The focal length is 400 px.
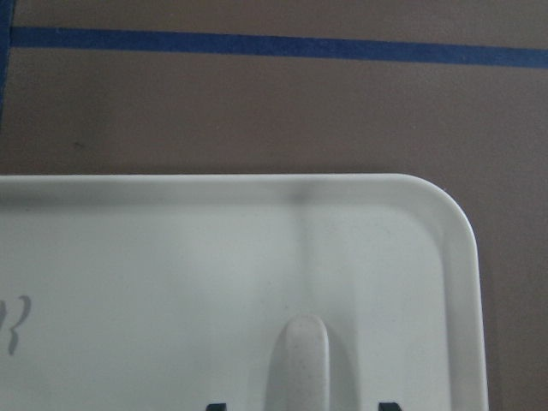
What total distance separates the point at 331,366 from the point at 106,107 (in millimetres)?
149

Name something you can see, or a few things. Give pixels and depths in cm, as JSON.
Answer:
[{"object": "spoon handle", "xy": [297, 360], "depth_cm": 16.1}]

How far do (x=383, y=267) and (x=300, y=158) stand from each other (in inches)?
2.36

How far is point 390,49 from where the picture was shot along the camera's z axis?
18.8 cm

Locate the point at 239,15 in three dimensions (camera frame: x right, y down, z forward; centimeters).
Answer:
(-1.6, -9.0, 18.7)

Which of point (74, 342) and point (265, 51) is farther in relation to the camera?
point (265, 51)

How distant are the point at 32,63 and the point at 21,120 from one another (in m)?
0.027

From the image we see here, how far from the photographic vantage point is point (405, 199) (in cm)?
17.2

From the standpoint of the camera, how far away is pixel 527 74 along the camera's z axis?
19.0 cm

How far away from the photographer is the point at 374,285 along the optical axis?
0.171m

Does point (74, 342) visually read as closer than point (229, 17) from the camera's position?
Yes

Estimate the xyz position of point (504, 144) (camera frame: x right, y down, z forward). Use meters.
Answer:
(0.107, -0.030, 0.185)

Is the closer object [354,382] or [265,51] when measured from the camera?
[354,382]

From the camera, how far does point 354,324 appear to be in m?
0.169

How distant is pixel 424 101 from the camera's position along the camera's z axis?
0.186 metres

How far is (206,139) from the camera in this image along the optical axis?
7.03 inches

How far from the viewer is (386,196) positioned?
173 mm

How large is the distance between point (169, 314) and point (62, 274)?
0.047 metres
